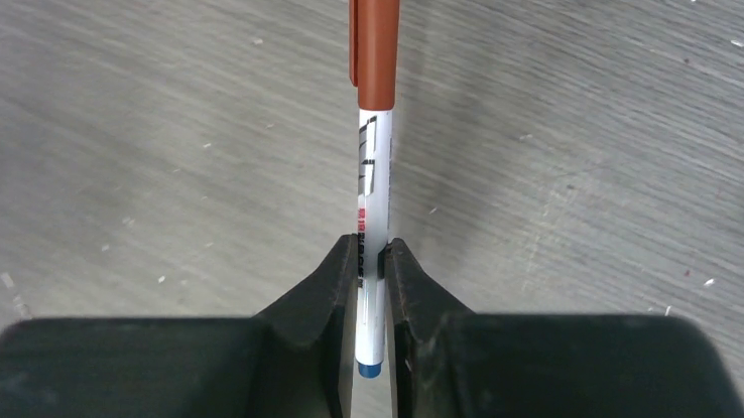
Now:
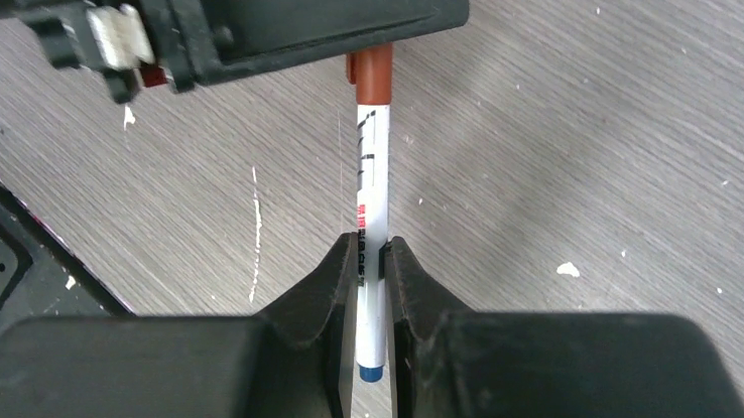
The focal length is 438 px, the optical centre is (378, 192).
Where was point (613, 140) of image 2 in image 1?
[315, 185]
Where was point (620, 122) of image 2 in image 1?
[316, 164]
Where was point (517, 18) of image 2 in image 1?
[182, 68]
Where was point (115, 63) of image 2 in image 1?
moved
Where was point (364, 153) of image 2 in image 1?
moved
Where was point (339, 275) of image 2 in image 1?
on the gripper
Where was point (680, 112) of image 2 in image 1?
hidden
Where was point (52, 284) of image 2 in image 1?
out of view
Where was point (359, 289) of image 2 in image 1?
moved
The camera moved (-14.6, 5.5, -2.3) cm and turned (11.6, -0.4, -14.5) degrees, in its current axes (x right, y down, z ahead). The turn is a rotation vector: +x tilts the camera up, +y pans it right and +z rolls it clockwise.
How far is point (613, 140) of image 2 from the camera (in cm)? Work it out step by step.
Match in image 1: (315, 185)
Lens distortion: small
Corrected for the turn = (315, 185) rotated by (-11.6, 0.4, 14.5) degrees = (310, 258)
Disparity in x = 310 - 613 = -303 px
Pixels from centre = 310 - 378 = -68 px
Depth = (focal length × move right - pixels from centre × move ahead) / disparity = (438 × (-14.6) - (-68) × (-2.3)) / (-303) = (-6394.8 - 156.4) / (-303) = -6551.2 / (-303) = 21.6 cm
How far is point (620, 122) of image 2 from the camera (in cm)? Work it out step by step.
Match in image 1: (316, 164)
Lens distortion: small
Corrected for the turn = (316, 164) rotated by (-11.6, 0.4, 14.5) degrees = (317, 238)
Disparity in x = 317 - 620 = -303 px
Pixels from centre = 317 - 378 = -61 px
Depth = (focal length × move right - pixels from centre × move ahead) / disparity = (438 × (-14.6) - (-61) × (-2.3)) / (-303) = (-6394.8 - 140.3) / (-303) = -6535.1 / (-303) = 21.6 cm
